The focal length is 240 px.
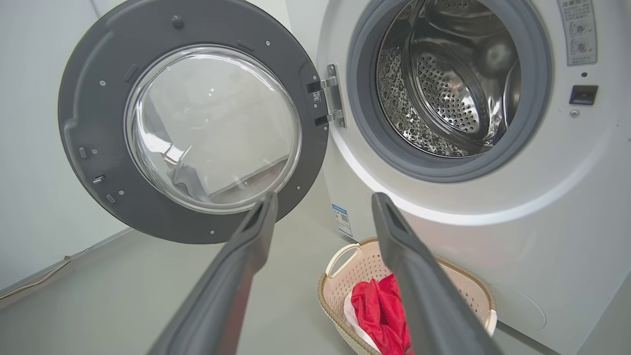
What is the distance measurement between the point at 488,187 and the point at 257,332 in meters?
0.637

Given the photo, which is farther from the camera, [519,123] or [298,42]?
[298,42]

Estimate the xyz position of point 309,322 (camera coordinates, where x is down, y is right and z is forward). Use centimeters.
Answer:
(33.0, -1.2, 63.4)

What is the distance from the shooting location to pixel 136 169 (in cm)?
39.6

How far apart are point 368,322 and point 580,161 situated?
0.394 m

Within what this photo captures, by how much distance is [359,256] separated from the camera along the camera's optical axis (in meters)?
0.601

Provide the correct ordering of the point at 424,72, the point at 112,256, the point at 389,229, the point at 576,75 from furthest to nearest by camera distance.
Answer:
the point at 112,256
the point at 424,72
the point at 576,75
the point at 389,229

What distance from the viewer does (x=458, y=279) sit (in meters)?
0.478

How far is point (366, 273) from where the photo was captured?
2.020 feet

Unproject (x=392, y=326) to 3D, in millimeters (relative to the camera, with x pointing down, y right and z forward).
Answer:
(251, 153, 464)

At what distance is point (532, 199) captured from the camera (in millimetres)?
346

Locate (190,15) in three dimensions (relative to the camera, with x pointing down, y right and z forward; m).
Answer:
(-0.280, -0.191, 0.363)

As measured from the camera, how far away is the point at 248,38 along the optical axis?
1.373ft

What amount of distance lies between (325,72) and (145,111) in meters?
0.359

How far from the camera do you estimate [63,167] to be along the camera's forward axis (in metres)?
0.927

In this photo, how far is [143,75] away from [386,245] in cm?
44.1

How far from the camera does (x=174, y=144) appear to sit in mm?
404

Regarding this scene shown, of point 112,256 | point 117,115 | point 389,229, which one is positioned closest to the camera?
point 389,229

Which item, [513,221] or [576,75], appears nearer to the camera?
[576,75]

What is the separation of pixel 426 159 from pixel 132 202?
1.792 ft

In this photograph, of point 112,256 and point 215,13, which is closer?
point 215,13

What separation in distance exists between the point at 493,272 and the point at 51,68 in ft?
4.703

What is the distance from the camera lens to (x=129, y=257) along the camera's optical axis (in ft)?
3.476
